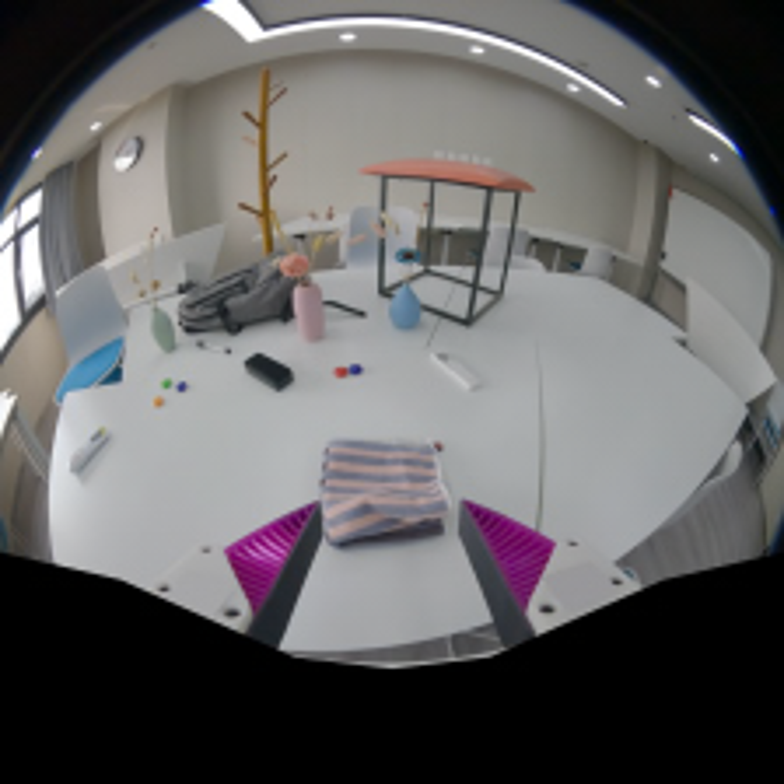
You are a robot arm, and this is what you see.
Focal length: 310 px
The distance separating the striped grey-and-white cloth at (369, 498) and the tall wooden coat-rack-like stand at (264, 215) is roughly 130.3 cm.
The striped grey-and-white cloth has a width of 18.3 cm.
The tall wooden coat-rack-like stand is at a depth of 112.2 cm.
